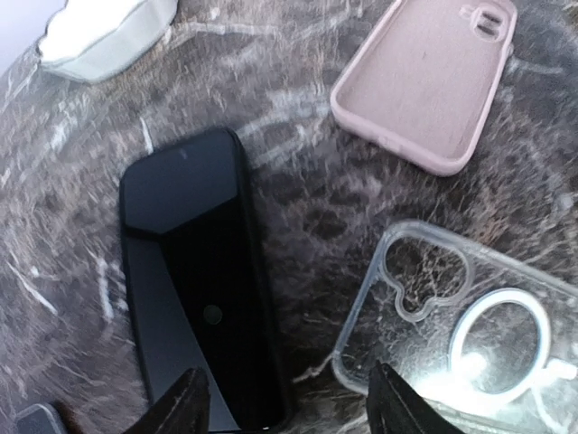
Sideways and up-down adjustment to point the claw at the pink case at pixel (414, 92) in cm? right: 6.7 centimeters / up: 8.9 centimeters
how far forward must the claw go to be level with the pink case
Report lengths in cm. 9.6 centimeters
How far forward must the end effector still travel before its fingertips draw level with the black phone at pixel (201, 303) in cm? 4.4 centimeters
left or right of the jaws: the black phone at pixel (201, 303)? left
